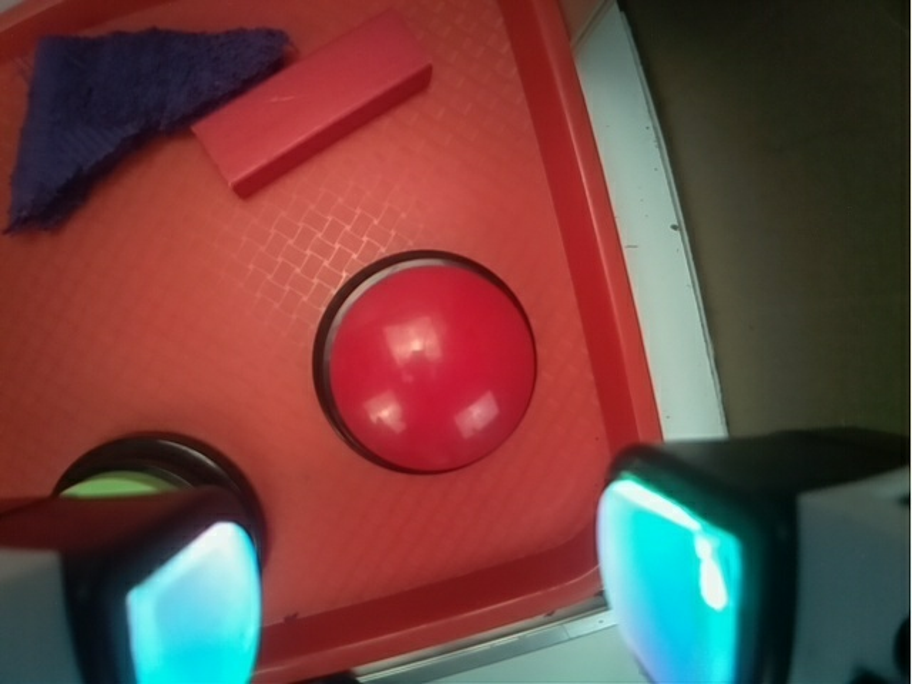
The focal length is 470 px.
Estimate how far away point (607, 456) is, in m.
0.20
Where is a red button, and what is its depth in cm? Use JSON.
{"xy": [429, 348], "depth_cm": 15.4}
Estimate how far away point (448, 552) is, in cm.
19.9
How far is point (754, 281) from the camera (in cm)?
18.6
